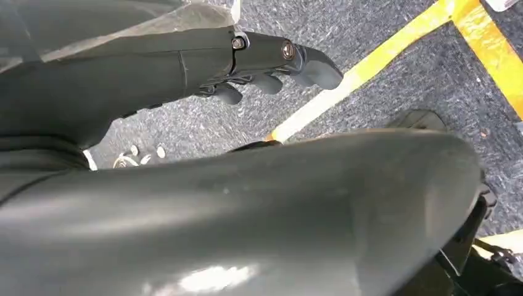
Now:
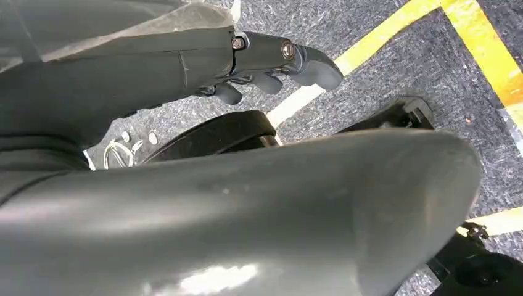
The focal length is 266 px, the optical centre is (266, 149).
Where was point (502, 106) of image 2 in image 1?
[519, 120]
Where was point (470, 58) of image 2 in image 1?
[483, 71]
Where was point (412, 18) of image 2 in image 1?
[423, 32]
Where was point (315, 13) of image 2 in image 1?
[323, 28]
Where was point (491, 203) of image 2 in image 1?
[511, 220]
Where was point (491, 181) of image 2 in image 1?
[510, 197]
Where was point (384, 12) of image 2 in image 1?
[393, 26]
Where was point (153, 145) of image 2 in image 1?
[162, 158]
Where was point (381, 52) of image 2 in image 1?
[391, 66]
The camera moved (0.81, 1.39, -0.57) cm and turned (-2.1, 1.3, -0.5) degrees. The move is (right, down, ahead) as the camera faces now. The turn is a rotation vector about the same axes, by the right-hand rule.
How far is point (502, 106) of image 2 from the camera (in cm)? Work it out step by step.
Match in image 1: (519, 120)
Lens distortion: small
Without the rotation = (519, 120) rotated by (2.1, -1.3, 0.5) degrees = (509, 113)
Shift in x = 509 - 502 = 7 px, too small to triangulate
Depth by eye ≈ 48.7 cm
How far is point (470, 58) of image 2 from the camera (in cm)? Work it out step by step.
Match in image 1: (483, 71)
Lens distortion: small
Without the rotation = (483, 71) rotated by (2.1, -1.3, 0.5) degrees = (476, 64)
Shift in x = 476 - 470 = 6 px, too small to triangulate
Depth by eye ≈ 49.5 cm
